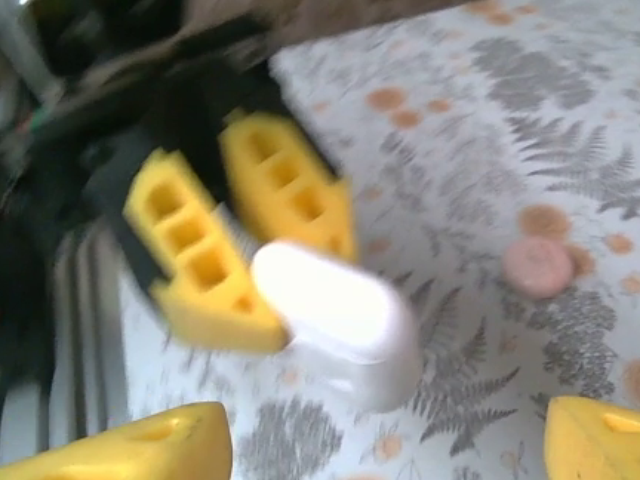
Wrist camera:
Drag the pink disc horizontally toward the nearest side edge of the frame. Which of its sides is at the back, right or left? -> Left.
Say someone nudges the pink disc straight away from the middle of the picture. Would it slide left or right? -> Right.
